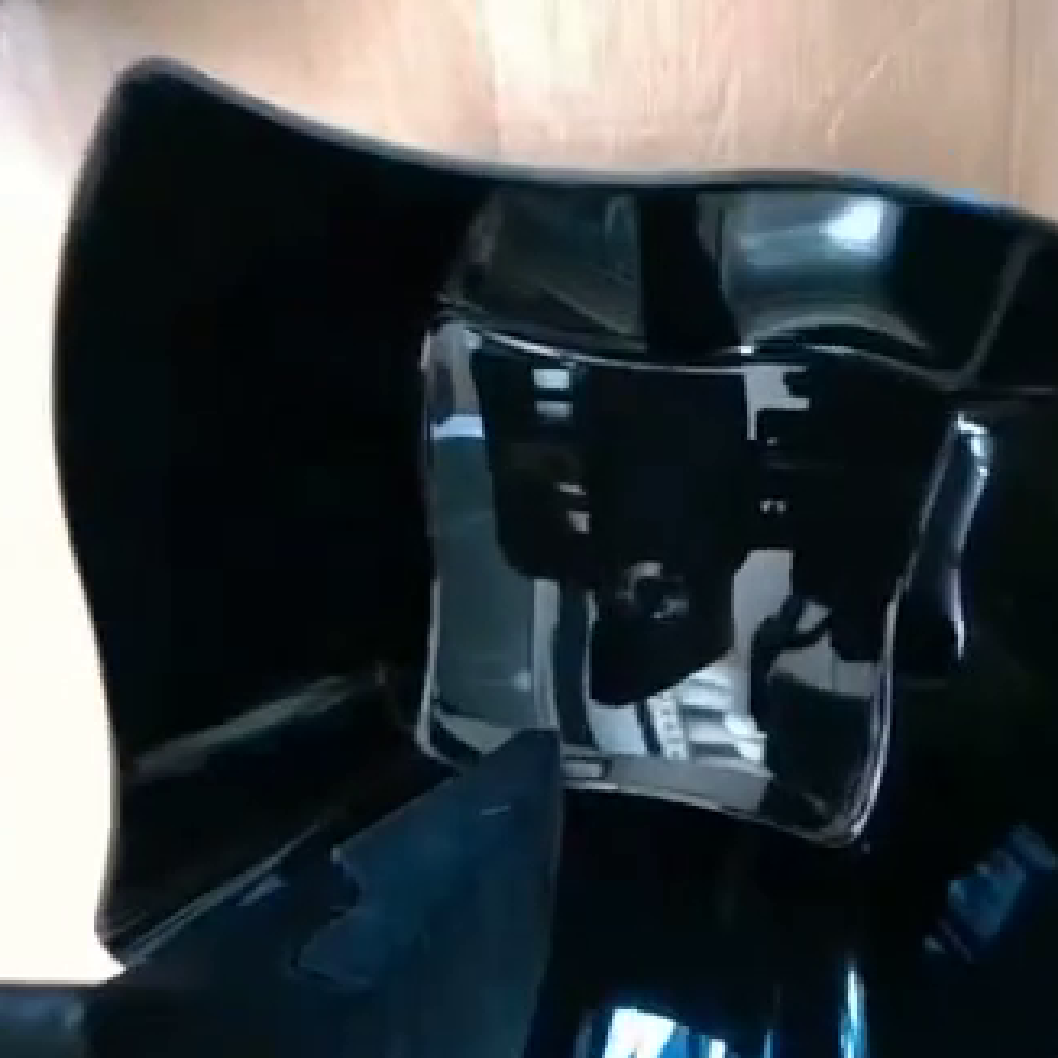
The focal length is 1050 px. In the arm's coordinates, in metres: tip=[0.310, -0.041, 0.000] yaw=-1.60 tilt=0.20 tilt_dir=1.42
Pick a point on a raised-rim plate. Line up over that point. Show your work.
Raised-rim plate: at (671, 632)
Spot straight below the gripper: (756, 722)
Error right in the image ≈ -0.009 m
Error up in the image ≈ 0.011 m
Image right, in the arm's axes = (cos(yaw), sin(yaw)) = (cos(-1.60), sin(-1.60)) = (-0.029, -1.000)
Image up, in the arm's axes = (-sin(yaw), cos(yaw)) = (1.000, -0.029)
Move = error right · image right + error up · image up = -0.009 · (-0.029, -1.000) + 0.011 · (1.000, -0.029) = (0.011, 0.009) m
New position = tip + move = (0.310, -0.041) + (0.011, 0.009) = (0.321, -0.032) m
Distance to move = √(0.011² + 0.009²) = 0.014 m
Lined up before moving (within 0.02 m)? 0.014 < 0.02, so yes
